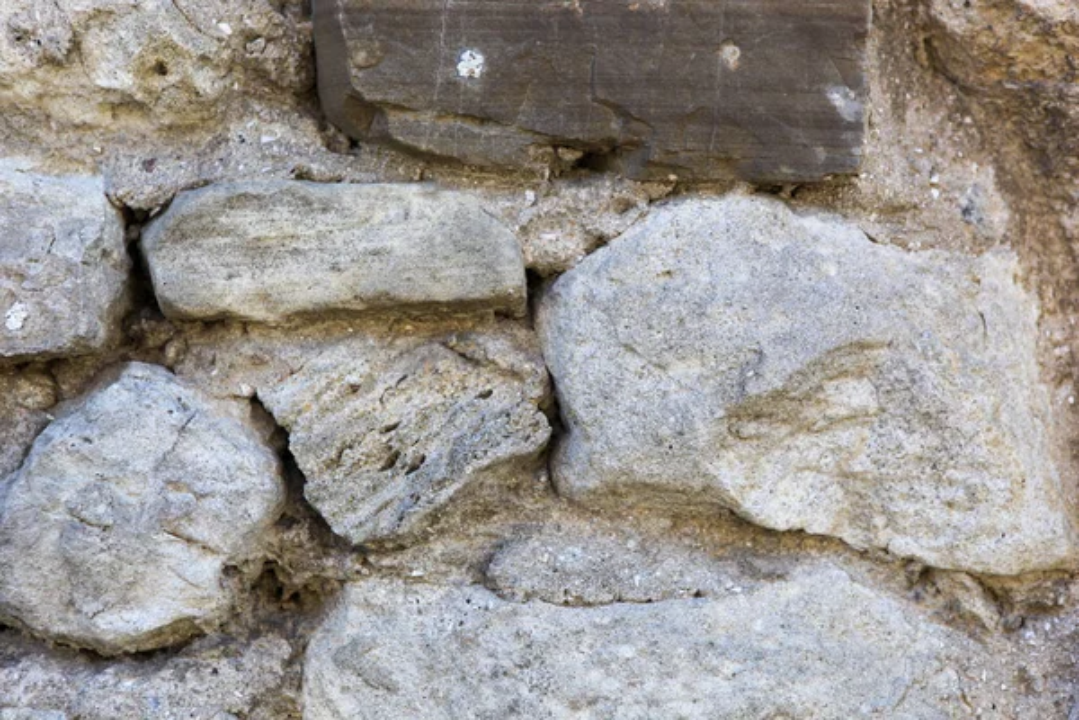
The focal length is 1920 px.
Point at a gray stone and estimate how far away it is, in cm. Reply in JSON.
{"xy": [329, 251], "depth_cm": 109.8}
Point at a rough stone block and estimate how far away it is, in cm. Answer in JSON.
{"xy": [633, 657], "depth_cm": 108.6}
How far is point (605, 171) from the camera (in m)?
1.13
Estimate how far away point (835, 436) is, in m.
1.11
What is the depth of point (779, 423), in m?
1.10
